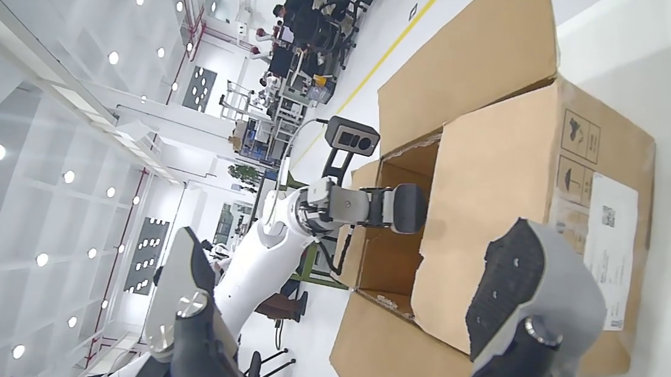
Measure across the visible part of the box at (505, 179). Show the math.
Physical size ≈ 39.4 cm
Endpoints: (365, 166), (651, 194)
Size in pixels = sqrt((651 - 365)^2 + (194 - 166)^2) = 287 px
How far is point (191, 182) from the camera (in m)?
6.441
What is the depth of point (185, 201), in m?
6.353
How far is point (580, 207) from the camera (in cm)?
22.1
